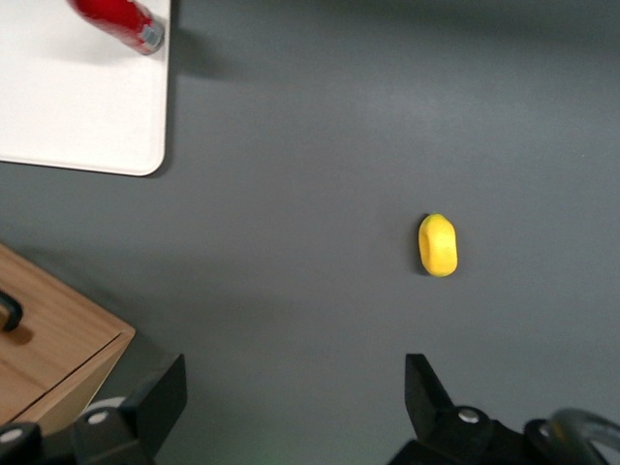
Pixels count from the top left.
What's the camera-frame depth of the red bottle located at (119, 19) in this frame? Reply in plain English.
It's about 0.388 meters away.
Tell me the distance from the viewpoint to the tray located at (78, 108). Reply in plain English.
0.489 meters.
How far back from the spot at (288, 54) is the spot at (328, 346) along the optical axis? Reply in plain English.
Just about 0.073 meters.
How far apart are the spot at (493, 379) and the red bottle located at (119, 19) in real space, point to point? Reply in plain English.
That's roughly 0.680 meters.
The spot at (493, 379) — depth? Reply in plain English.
Looks like 0.567 meters.
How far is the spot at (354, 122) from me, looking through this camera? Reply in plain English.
I'd say 0.498 meters.
